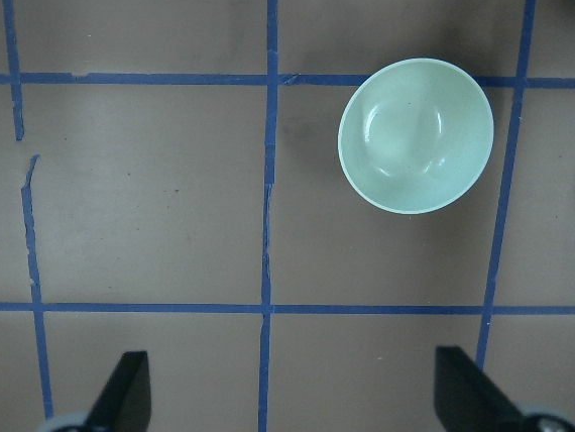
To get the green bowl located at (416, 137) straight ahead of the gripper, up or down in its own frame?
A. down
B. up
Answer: B.
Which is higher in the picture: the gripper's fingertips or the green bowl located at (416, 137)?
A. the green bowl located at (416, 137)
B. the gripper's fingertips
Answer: A.
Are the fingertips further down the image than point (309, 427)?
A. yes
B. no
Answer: B.
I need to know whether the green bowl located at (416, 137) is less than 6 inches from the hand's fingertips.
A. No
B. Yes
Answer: A.
